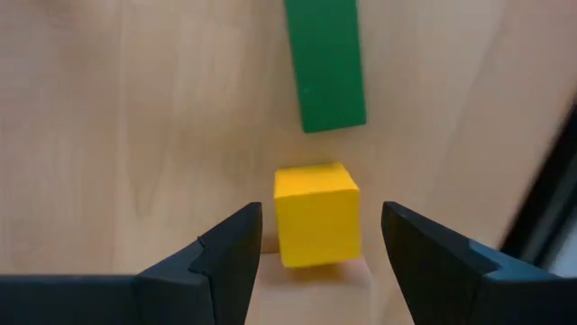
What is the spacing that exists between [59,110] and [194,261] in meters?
0.086

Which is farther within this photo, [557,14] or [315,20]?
[557,14]

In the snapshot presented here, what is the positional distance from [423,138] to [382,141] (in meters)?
0.019

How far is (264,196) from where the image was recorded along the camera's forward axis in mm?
121

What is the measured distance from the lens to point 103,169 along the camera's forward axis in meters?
0.111

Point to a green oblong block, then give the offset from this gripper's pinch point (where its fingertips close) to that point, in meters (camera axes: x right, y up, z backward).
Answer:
[325,62], offset (0.002, 0.054, 0.010)

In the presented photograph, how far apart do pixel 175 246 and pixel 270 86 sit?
77 mm

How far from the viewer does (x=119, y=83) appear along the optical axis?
0.341 ft

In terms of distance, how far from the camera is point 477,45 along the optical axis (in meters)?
0.118

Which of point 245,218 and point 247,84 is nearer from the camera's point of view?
point 245,218

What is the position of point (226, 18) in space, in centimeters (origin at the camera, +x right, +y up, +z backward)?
(-2.3, 5.2, -10.3)

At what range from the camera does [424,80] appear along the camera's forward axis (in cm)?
11.9

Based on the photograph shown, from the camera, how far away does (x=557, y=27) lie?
0.120m

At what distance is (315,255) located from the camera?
97mm

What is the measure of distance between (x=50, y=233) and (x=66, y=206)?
0.046 ft

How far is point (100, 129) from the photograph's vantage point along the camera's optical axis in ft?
0.351

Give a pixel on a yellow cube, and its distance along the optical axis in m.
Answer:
(315, 215), 0.093 m

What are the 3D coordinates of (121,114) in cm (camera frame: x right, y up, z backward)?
(-6.3, 1.9, -10.7)
